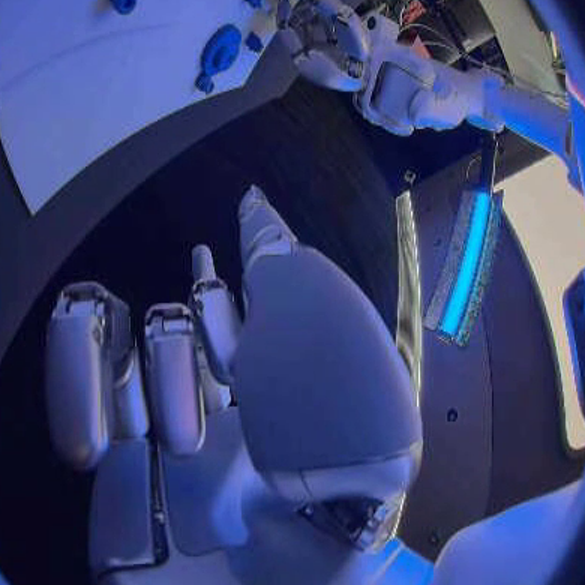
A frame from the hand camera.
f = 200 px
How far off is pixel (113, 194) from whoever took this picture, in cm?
Roughly 21.1 centimetres.
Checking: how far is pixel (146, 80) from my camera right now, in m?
Somewhere near 0.120 metres.
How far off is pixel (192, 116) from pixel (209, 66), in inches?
Approximately 5.2 inches.
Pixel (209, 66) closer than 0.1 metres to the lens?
Nope
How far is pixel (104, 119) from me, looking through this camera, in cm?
Roughly 10.7 centimetres.
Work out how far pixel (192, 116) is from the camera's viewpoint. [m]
It's roughly 0.278 metres from the lens.
